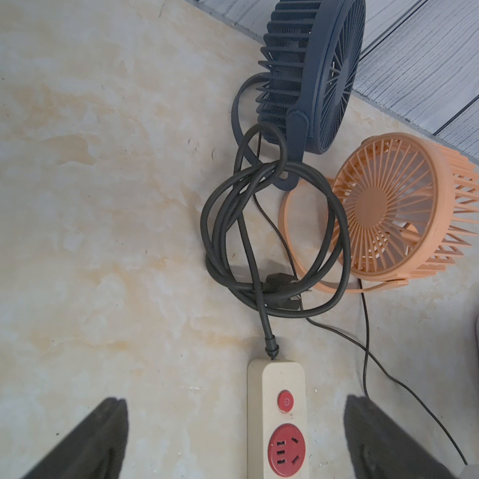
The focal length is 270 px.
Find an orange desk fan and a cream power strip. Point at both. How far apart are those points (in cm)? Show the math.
Orange desk fan: pixel (406, 188), depth ≈ 23.0 cm
Cream power strip: pixel (277, 412), depth ≈ 23.3 cm
Difference across the image ≈ 20.9 cm
Depth difference = 23.3 - 23.0 = 0.3 cm
Total distance = sqrt(difference across the image^2 + depth difference^2) = sqrt(20.9^2 + 0.3^2) = 20.9 cm
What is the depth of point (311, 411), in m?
0.276
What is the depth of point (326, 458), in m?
0.271
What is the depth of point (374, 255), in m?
0.249
